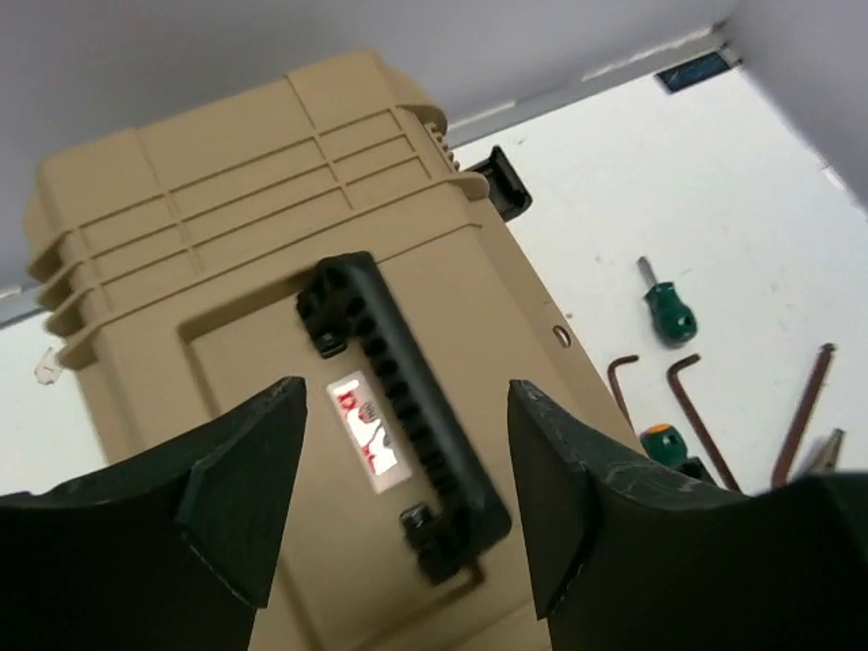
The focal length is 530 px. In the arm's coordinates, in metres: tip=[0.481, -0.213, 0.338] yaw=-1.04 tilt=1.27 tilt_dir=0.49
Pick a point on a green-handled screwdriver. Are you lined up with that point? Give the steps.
Green-handled screwdriver: pixel (676, 326)
Going straight down, the gripper lands at: (382, 455)
Error right in the picture: about 0.279 m
Error up in the picture: about 0.152 m
Picture right, in the arm's axes = (cos(yaw), sin(yaw)) = (cos(-1.04), sin(-1.04)) = (0.506, -0.862)
Picture up, in the arm's axes = (-sin(yaw), cos(yaw)) = (0.862, 0.506)
Move = error right * picture right + error up * picture up = 0.279 * (0.506, -0.862) + 0.152 * (0.862, 0.506) = (0.272, -0.164) m
Goal = tip + move = (0.481, -0.213) + (0.272, -0.164) = (0.753, -0.377) m
Distance to move = sqrt(0.272^2 + (-0.164)^2) = 0.318 m
Lined up (within 0.02 m)? 0.318 >= 0.02, so no
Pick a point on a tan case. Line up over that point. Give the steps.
Tan case: pixel (179, 231)
Going straight down, the gripper lands at: (382, 455)
Error right in the picture: about -0.107 m
Error up in the picture: about 0.106 m
Picture right, in the arm's axes = (cos(yaw), sin(yaw)) = (cos(-1.04), sin(-1.04)) = (0.506, -0.862)
Picture up, in the arm's axes = (-sin(yaw), cos(yaw)) = (0.862, 0.506)
Move = error right * picture right + error up * picture up = -0.107 * (0.506, -0.862) + 0.106 * (0.862, 0.506) = (0.037, 0.146) m
Goal = tip + move = (0.481, -0.213) + (0.037, 0.146) = (0.518, -0.067) m
Distance to move = sqrt(0.037^2 + 0.146^2) = 0.151 m
Lined up already (within 0.02 m)? 0.151 >= 0.02, so no
